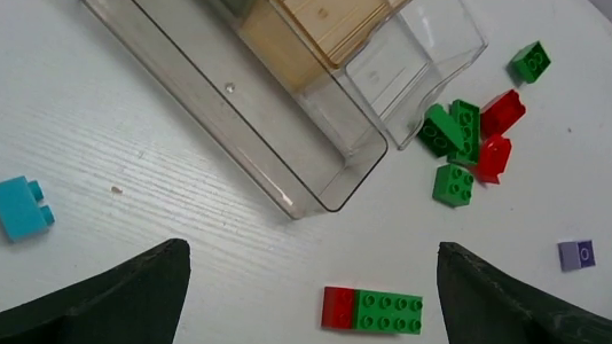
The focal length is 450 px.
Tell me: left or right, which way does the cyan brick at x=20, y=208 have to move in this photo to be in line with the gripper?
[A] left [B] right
[B] right
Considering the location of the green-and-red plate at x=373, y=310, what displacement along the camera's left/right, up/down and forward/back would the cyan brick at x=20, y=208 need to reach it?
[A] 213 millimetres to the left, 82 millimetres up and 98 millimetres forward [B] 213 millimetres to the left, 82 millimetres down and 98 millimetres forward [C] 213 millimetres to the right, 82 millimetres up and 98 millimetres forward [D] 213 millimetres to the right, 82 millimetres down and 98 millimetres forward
[D] 213 millimetres to the right, 82 millimetres down and 98 millimetres forward
